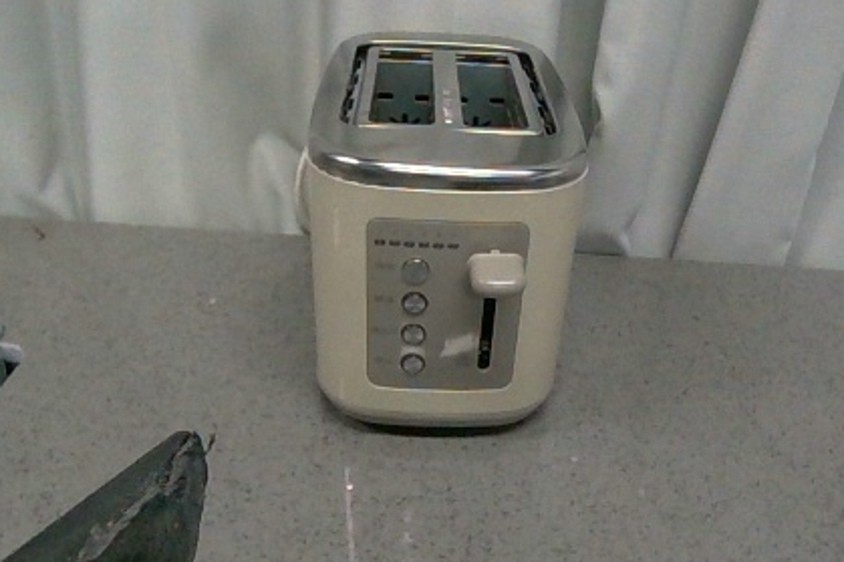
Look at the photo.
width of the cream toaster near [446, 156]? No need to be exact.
141mm.
